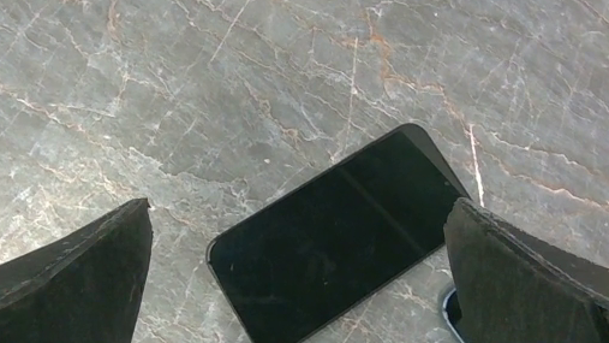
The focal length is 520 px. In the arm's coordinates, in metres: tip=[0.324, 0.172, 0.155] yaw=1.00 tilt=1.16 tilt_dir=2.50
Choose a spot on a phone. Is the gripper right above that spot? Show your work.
Phone: pixel (338, 235)
Where the gripper would land: (261, 248)
Offset right in the picture ~ 0.041 m
Offset up in the picture ~ 0.008 m
Picture right, in the arm's axes = (cos(yaw), sin(yaw)) = (cos(1.00), sin(1.00)) = (0.540, 0.841)
Picture up, in the arm's axes = (-sin(yaw), cos(yaw)) = (-0.841, 0.540)
Move = offset right * picture right + offset up * picture up = 0.041 * (0.540, 0.841) + 0.008 * (-0.841, 0.540) = (0.015, 0.039) m
Target = tip + move = (0.324, 0.172) + (0.015, 0.039) = (0.339, 0.211) m
Length of the move = sqrt(0.015**2 + 0.039**2) = 0.042 m
Lined up (within 0.02 m)? 0.042 >= 0.02, so no
